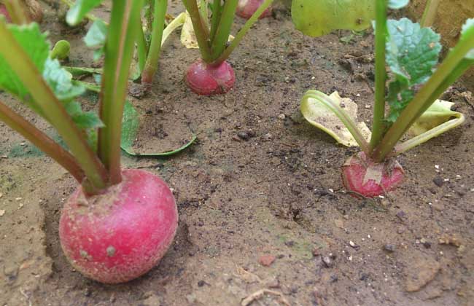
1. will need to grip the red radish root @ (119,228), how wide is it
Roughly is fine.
40 mm.
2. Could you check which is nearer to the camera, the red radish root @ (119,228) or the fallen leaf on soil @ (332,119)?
The red radish root.
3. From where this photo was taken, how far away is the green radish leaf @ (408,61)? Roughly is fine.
301 mm.
